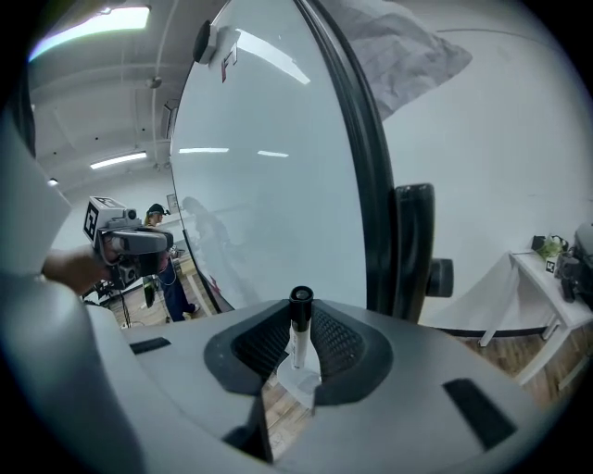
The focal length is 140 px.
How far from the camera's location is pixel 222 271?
0.383 m

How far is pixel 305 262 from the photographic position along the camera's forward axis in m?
0.139

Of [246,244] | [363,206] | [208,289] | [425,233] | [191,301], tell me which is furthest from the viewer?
[191,301]

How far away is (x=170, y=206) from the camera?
10.781 ft

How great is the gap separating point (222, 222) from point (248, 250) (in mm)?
99

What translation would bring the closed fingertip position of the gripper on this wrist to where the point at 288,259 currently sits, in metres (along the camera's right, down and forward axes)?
(-0.004, -0.024, 0.048)

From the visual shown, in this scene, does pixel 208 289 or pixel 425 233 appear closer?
pixel 425 233

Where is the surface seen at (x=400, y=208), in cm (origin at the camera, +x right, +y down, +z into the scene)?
(5.3, -1.3, 6.2)

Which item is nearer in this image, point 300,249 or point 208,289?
point 300,249

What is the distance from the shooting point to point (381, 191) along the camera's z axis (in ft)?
0.240

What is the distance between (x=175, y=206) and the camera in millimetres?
3387

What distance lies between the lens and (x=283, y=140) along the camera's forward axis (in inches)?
4.30

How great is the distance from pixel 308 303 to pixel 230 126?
0.771 ft

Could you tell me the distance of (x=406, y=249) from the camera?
0.065 m

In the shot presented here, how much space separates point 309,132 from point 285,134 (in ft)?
0.084

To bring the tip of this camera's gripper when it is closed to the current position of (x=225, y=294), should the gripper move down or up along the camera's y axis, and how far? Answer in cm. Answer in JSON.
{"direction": "down", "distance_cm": 18.3}

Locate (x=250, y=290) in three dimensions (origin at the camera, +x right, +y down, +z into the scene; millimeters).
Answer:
(-101, 119, 273)

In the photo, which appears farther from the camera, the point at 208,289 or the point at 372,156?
the point at 208,289

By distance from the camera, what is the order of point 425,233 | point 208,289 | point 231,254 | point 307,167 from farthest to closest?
point 208,289 → point 231,254 → point 307,167 → point 425,233

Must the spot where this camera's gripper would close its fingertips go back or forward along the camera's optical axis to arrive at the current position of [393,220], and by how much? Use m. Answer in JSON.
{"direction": "back", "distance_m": 0.034}

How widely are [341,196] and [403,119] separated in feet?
0.273

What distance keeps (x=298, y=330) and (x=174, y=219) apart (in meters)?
4.996

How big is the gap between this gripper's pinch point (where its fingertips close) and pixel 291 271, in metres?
0.053

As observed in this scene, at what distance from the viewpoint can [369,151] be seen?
0.229 ft

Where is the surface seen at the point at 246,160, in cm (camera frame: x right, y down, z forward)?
(-6.4, -8.9, 15.2)

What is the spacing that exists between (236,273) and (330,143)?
0.310m

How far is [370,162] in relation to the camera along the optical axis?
0.072 m
